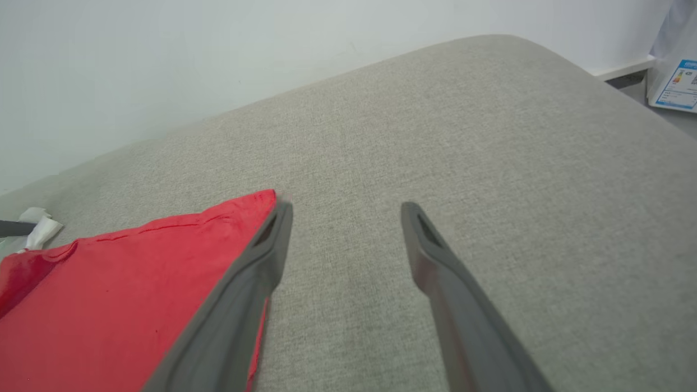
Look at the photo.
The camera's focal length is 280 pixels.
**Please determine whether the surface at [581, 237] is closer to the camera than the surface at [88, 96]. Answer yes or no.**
yes

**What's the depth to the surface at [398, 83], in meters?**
Close to 0.303 m.

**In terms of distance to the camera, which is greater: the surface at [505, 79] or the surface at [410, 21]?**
That's the surface at [410, 21].

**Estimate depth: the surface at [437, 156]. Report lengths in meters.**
Close to 0.213 m.

